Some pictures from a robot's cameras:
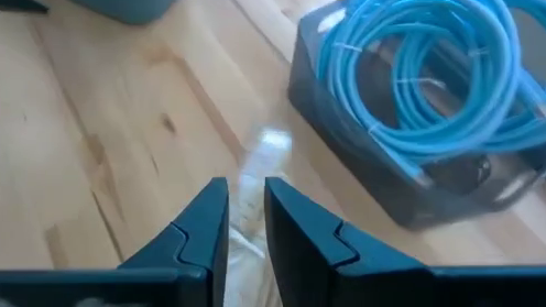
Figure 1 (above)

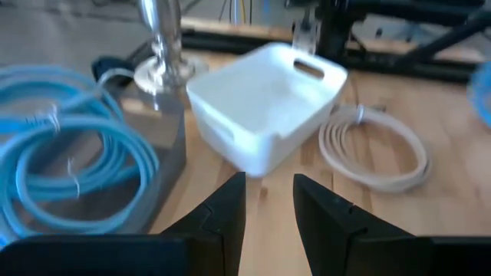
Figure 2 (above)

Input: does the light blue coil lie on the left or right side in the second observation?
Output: left
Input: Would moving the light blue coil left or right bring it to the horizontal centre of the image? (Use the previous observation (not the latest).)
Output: left
